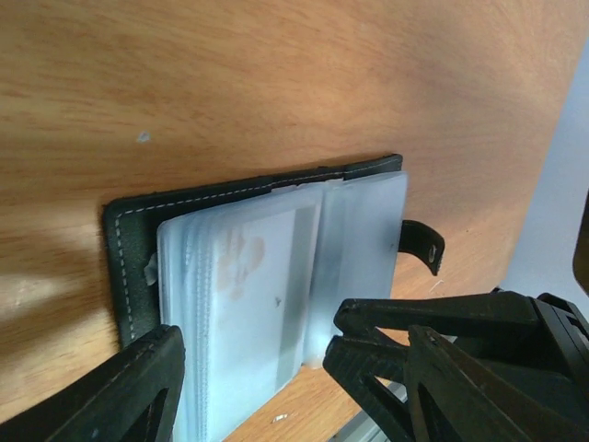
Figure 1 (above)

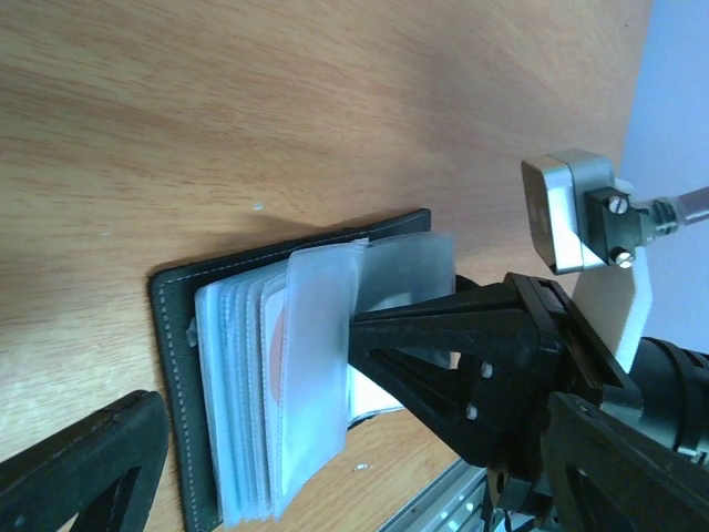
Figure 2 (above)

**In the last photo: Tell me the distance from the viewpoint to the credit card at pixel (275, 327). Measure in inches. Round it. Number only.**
6

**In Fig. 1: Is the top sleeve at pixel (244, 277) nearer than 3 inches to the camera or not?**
Nope.

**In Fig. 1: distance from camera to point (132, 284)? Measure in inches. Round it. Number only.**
4

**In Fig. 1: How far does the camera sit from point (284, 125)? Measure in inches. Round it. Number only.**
5

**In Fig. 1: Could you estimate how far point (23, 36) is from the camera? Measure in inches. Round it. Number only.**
3

